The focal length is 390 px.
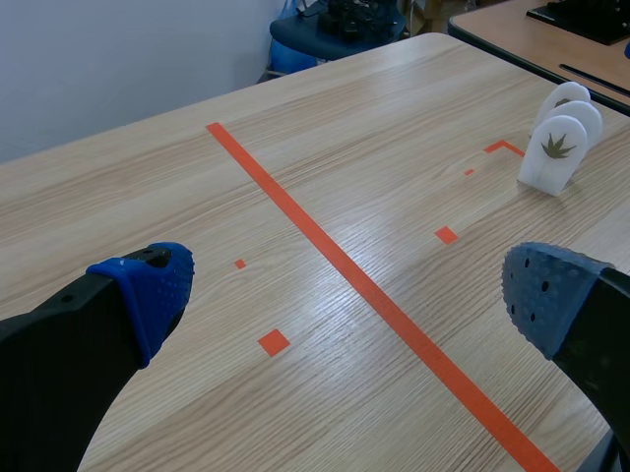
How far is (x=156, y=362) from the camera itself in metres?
0.310

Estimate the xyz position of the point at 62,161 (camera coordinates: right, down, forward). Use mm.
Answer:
(-312, -100, 467)

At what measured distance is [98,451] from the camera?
0.878ft

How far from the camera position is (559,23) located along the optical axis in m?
0.787

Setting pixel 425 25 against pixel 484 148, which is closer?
pixel 484 148

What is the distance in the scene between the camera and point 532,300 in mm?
97

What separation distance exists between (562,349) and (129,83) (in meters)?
1.192

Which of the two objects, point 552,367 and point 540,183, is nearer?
point 552,367

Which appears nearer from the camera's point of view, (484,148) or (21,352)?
(21,352)

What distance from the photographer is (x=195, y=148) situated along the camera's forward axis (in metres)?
0.492

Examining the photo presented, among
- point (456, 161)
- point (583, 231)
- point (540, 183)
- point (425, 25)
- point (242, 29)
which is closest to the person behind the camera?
point (583, 231)

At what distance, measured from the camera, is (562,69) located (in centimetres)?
66.9

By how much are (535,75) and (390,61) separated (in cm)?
25.1

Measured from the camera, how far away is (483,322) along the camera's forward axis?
1.139ft

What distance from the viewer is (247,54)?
5.062ft

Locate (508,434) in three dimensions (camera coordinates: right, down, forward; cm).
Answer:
(14.1, 14.2, 28.6)

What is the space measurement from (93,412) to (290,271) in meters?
0.297

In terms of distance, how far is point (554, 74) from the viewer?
65.8 cm

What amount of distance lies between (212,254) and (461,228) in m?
0.265

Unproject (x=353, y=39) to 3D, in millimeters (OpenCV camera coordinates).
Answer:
(130, -755, 1423)

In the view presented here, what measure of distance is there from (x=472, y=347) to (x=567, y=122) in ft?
0.887

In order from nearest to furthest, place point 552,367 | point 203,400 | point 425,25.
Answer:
point 203,400, point 552,367, point 425,25

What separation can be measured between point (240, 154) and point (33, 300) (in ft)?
0.883
